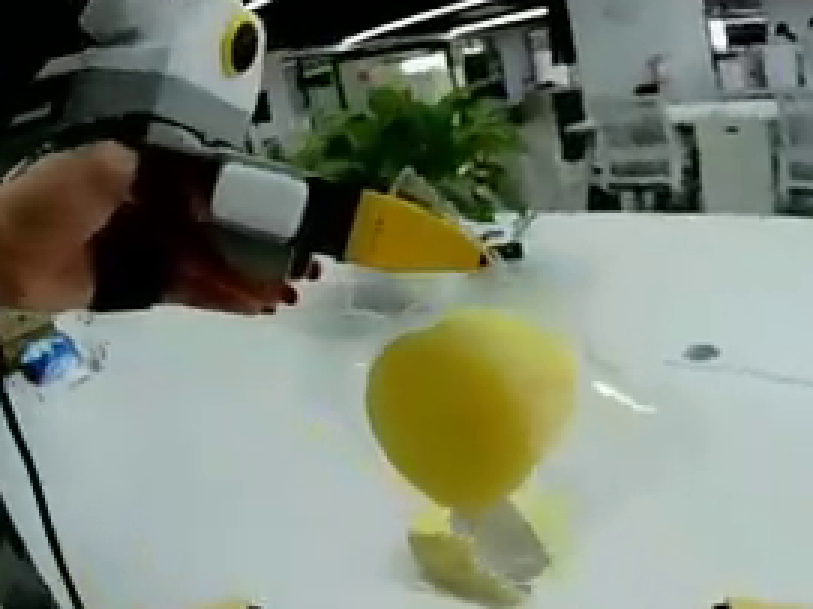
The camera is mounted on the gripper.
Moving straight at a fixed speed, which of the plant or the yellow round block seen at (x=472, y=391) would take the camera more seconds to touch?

the plant

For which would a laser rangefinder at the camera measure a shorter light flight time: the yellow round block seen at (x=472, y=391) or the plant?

the yellow round block

